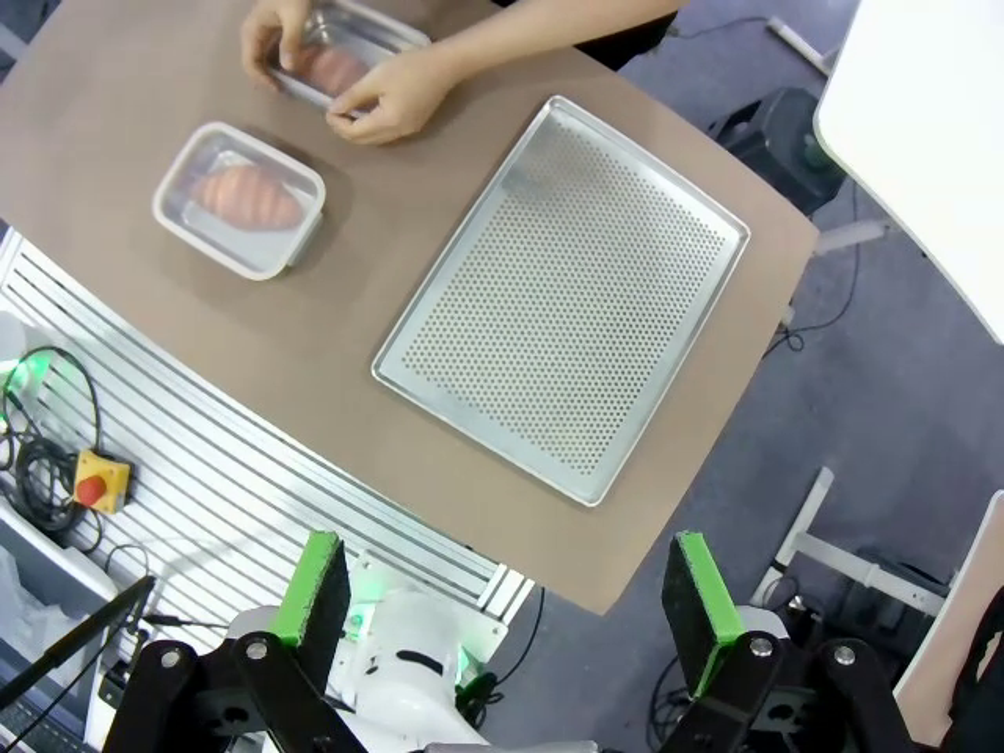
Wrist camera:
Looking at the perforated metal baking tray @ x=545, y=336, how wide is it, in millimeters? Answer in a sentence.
Measured across, the perforated metal baking tray @ x=545, y=336 comes to 306 millimeters.
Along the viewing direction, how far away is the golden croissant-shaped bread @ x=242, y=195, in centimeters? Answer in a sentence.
Relative to the camera, the golden croissant-shaped bread @ x=242, y=195 sits at a depth of 56.2 centimeters.
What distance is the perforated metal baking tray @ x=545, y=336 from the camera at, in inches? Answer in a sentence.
From the lens, the perforated metal baking tray @ x=545, y=336 is about 25.5 inches away.
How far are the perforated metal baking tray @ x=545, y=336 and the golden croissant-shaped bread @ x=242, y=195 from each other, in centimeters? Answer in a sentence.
The distance separating the perforated metal baking tray @ x=545, y=336 and the golden croissant-shaped bread @ x=242, y=195 is roughly 38.1 centimeters.
